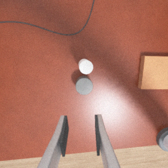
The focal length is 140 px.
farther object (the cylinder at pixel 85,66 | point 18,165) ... Point 18,165
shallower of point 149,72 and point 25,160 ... Point 149,72
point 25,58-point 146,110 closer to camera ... Point 25,58
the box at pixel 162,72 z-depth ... 17 in
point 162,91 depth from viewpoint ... 19 in
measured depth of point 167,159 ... 60 in
